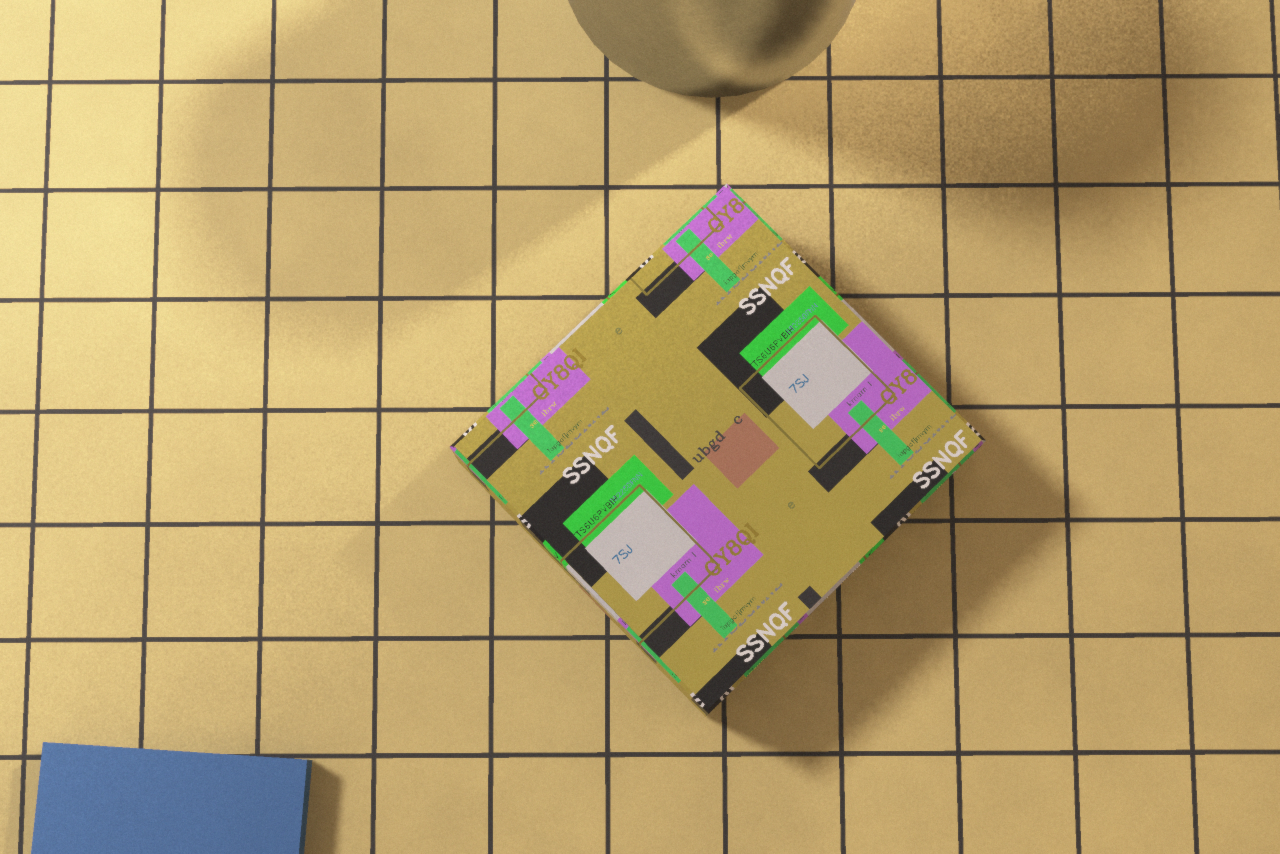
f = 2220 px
Along the camera's viewing axis, the box located at (x=716, y=448) is 487 mm out.
The z-distance from the camera to the spot at pixel (x=914, y=443) is 487 mm.
The camera is separated from the spot at pixel (x=597, y=402) by 488 mm.
The distance between the camera and the spot at pixel (x=652, y=78) comes out to 522 mm.
